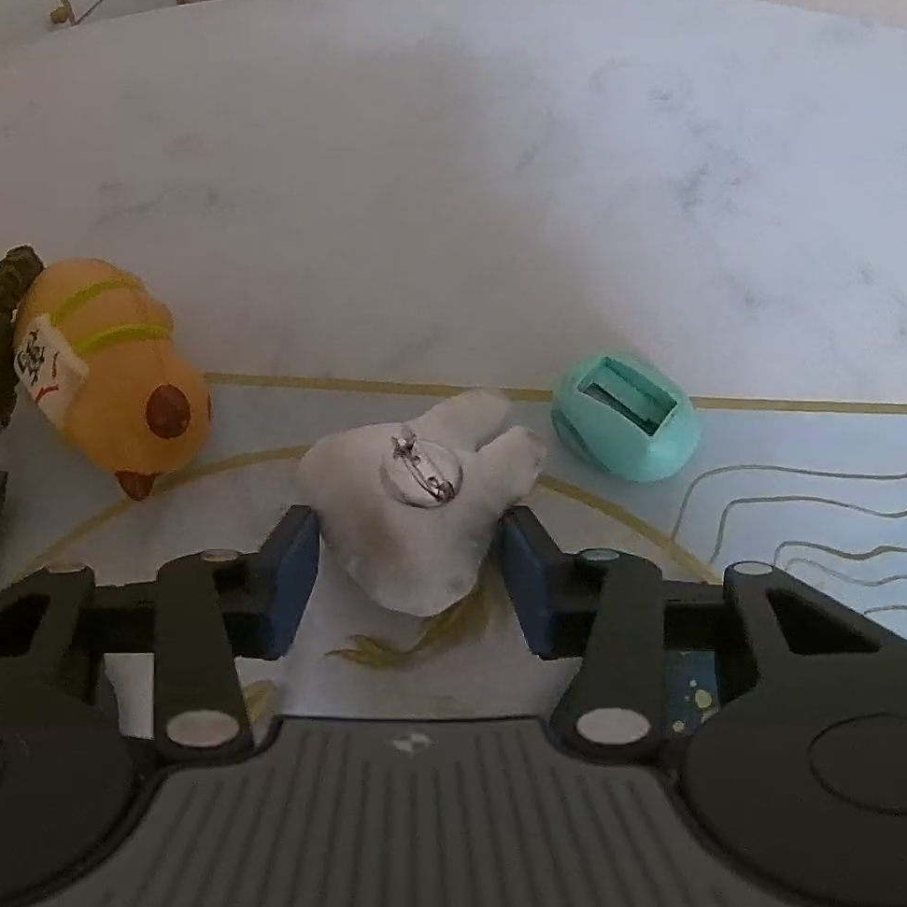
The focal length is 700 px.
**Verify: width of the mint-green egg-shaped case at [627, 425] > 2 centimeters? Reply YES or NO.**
YES

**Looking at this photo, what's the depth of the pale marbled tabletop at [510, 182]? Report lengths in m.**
approx. 0.253 meters

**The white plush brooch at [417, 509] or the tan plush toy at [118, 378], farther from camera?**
the tan plush toy

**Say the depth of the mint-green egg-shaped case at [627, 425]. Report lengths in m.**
approx. 0.162 meters

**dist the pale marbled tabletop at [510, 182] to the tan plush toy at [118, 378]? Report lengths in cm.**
approx. 15.8 centimeters

